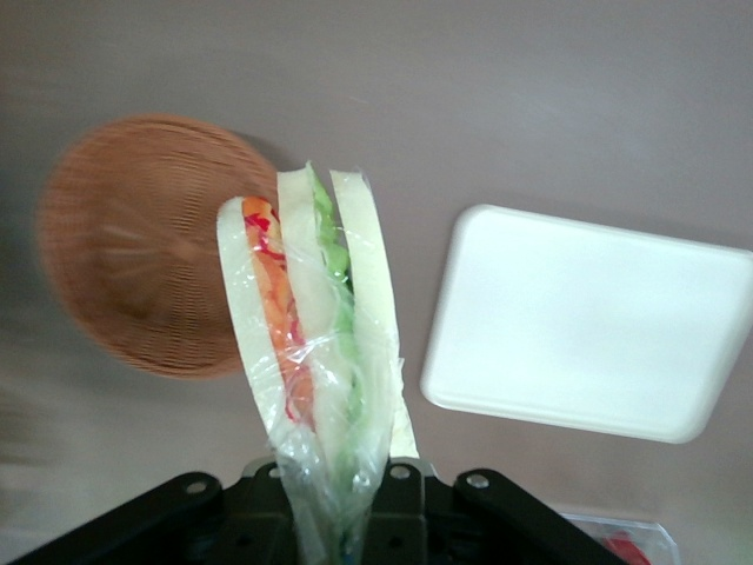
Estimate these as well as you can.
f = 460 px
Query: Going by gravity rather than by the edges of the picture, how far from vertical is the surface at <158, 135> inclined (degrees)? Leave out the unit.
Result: 45
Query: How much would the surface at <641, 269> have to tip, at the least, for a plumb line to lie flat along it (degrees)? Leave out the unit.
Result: 90
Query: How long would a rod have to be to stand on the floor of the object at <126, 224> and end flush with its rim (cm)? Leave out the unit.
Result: 4.2
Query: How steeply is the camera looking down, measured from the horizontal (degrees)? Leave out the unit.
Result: 73
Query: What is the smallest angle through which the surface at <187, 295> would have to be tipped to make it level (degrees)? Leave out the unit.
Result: 3
